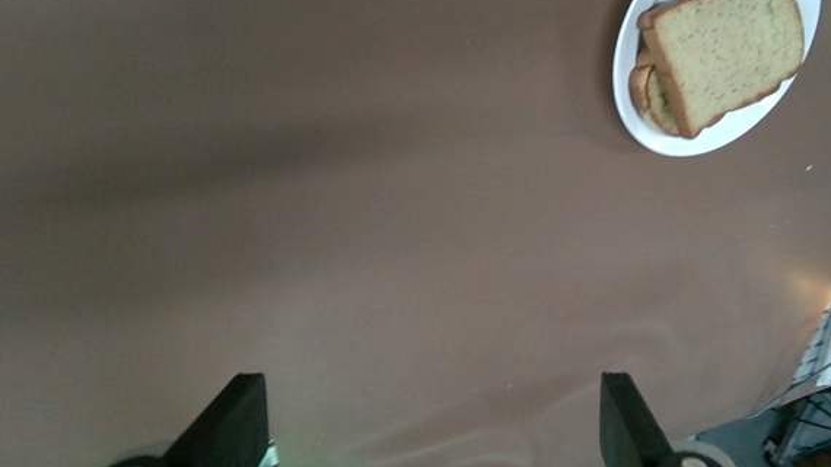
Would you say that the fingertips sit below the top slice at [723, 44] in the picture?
yes
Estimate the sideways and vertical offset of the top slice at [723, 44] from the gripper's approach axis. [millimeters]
right: 222 millimeters / up: 141 millimeters
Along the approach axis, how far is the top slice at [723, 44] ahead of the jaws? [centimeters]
32.3 centimeters
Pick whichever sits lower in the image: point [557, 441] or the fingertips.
point [557, 441]
